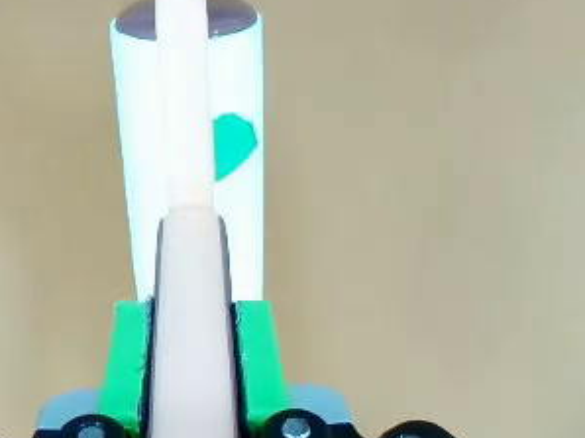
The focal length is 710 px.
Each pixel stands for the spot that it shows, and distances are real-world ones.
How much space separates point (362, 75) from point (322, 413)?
29.7 cm

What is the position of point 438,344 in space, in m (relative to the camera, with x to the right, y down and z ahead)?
(0.098, 0.083, 0.462)

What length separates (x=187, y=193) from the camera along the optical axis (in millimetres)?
152

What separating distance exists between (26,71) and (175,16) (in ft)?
0.796

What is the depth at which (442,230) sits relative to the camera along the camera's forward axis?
0.433m

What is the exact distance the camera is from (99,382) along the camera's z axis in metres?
0.432

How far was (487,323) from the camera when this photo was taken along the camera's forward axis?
46.4 centimetres

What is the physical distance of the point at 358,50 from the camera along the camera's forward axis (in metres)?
0.384

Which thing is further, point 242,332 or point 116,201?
point 116,201

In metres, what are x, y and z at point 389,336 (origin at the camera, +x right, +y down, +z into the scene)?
(0.063, 0.076, 0.453)

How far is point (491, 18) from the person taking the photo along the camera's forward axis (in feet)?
1.285

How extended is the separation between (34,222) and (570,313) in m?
0.359

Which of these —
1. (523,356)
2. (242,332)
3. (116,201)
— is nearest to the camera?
(242,332)

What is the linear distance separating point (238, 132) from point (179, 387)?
8.3cm

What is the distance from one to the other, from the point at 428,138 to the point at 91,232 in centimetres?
20.2

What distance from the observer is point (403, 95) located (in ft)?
1.304

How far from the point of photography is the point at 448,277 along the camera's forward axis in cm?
44.5

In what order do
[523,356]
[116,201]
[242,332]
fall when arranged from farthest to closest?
[523,356], [116,201], [242,332]

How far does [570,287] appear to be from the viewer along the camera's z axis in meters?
0.468

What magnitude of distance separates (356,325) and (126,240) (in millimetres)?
153

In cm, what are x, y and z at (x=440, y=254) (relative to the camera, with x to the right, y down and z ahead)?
(9.3, 2.3, 43.8)
